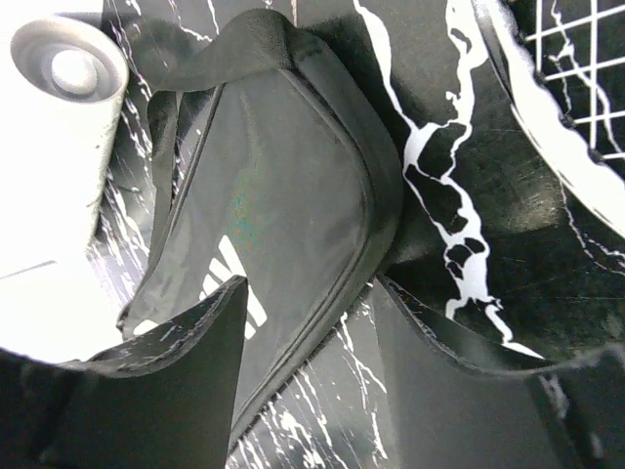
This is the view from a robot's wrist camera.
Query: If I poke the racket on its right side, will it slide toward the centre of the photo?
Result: yes
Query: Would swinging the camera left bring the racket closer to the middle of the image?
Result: no
